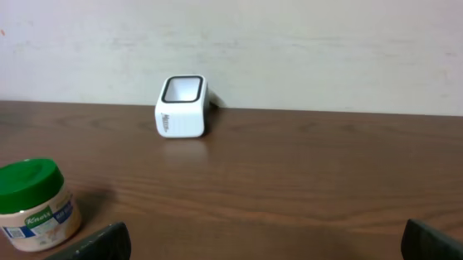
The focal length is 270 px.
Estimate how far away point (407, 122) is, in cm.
54.7
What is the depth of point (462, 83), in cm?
53.2
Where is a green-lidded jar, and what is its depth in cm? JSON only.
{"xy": [39, 211], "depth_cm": 27.0}
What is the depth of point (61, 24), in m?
0.58
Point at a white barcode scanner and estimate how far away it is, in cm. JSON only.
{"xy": [181, 107], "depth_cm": 47.7}
